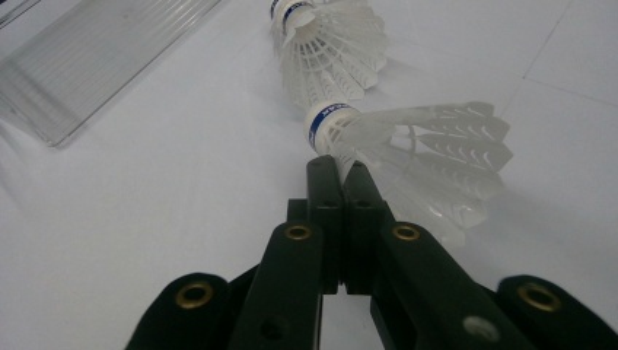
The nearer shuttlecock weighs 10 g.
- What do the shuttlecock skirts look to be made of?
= Translucent white plastic
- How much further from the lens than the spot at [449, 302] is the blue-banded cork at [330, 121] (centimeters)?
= 8.2
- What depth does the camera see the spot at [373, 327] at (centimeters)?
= 13.6
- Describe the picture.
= A black gripper with brass-coloured rings at its joints points at two shuttlecocks on a white surface, with a clear ridged plastic object at the upper left.
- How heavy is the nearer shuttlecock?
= The nearer shuttlecock weighs 10 g.
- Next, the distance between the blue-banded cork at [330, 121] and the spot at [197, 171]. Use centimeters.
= 10.0
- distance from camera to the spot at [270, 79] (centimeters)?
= 21.9
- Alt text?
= Two white shuttlecocks lie on a white surface in front of a closed black gripper.
